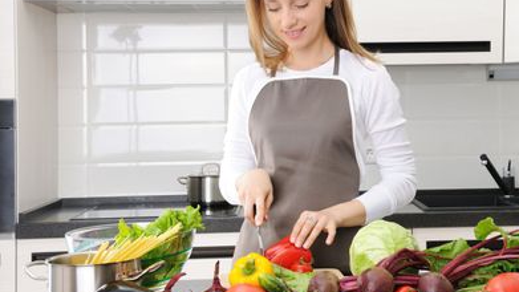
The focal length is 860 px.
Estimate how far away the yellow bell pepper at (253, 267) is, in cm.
140.9
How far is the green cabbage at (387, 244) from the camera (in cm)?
152.7
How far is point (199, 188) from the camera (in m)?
3.205
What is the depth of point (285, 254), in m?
1.605
